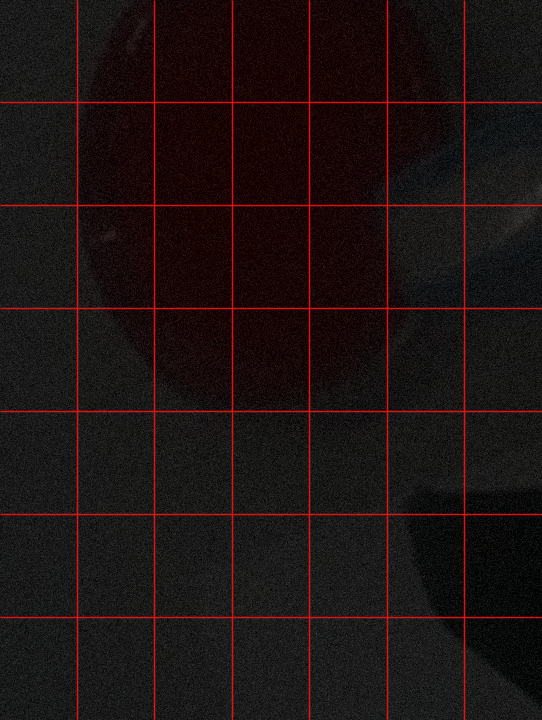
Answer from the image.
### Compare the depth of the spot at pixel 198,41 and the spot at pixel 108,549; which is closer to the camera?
the spot at pixel 198,41

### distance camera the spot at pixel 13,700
approx. 26.3 centimetres

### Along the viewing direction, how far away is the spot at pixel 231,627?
approx. 22.1 centimetres

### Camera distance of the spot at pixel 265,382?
approx. 19.4 centimetres

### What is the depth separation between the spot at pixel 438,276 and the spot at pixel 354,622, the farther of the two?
approx. 8.6 centimetres

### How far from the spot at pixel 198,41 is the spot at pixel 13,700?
approx. 14.3 centimetres

